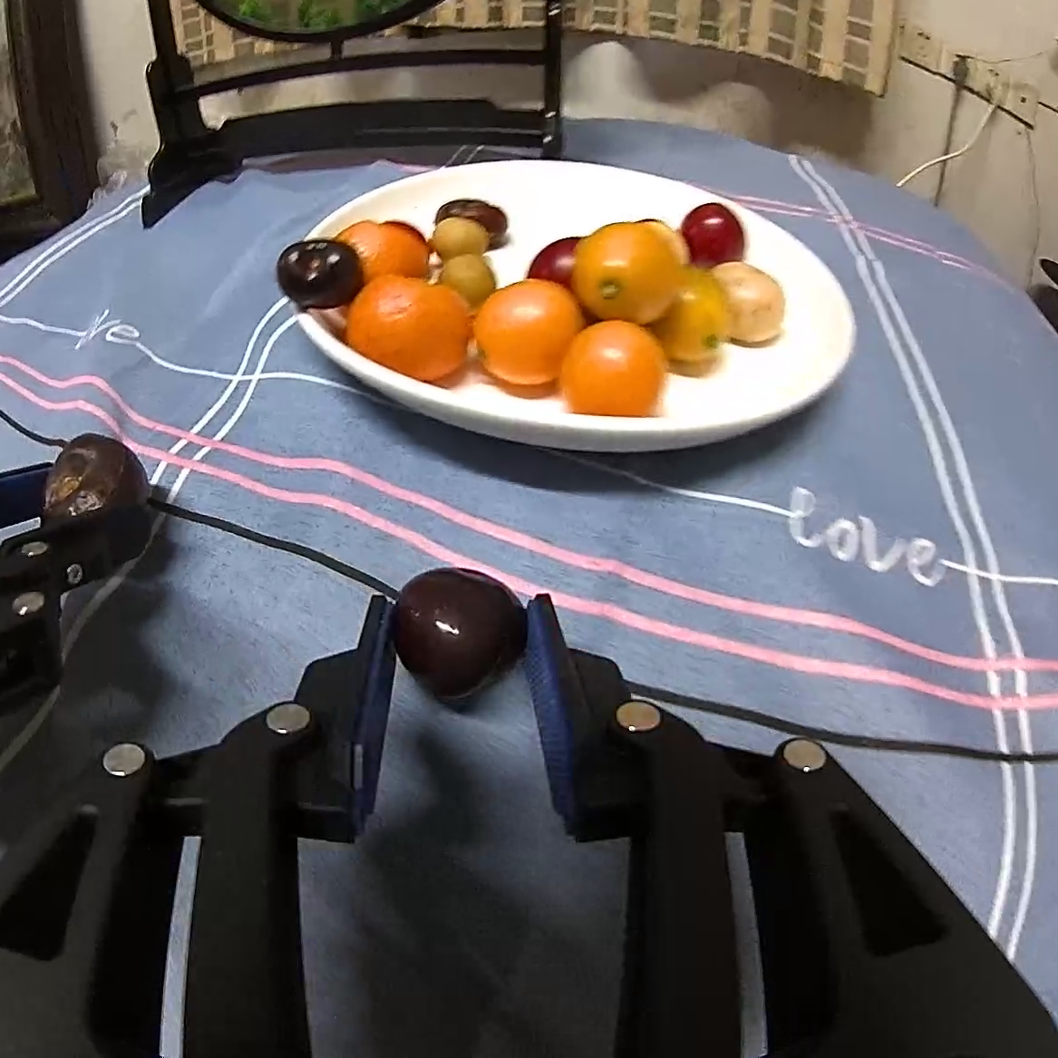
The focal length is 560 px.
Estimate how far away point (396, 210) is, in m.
0.290
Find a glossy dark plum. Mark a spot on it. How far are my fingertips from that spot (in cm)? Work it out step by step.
Where the fingertips would meet: at (469, 625), depth ≈ 12.9 cm
Glossy dark plum: at (461, 630), depth ≈ 10.9 cm
Forward = object depth - fingertip depth = 10.9 - 12.9 = -2.0 cm
Right of the fingertips ≈ -0.2 cm
Down from the fingertips ≈ -0.5 cm
Total distance = √(forward² + right² + down²) = √((-2.0)² + (-0.2)² + (-0.5)²) = 2.1 cm
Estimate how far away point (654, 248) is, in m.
0.164
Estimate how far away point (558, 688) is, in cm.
8.9
